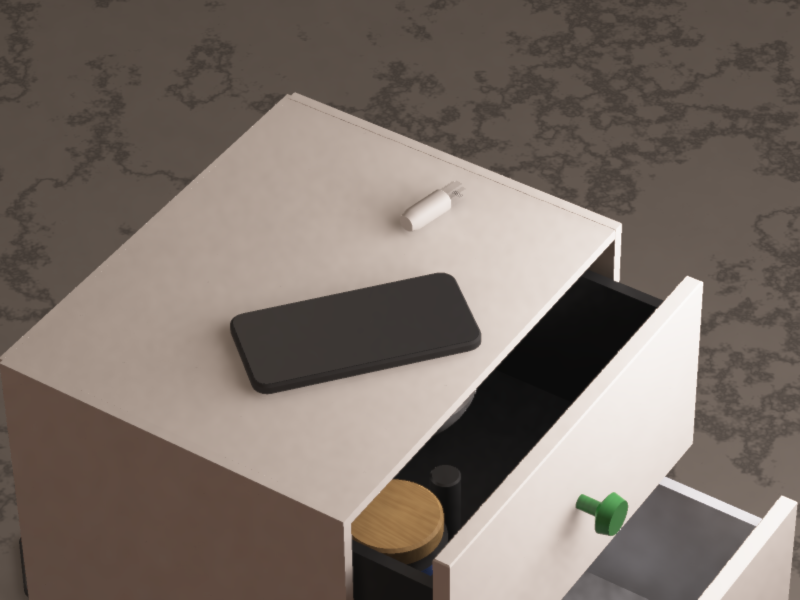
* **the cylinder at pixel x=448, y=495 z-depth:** 2.11 m
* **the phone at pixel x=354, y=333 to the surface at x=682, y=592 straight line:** 0.37 m
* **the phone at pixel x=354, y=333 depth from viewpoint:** 2.05 m
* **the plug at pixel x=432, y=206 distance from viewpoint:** 2.13 m
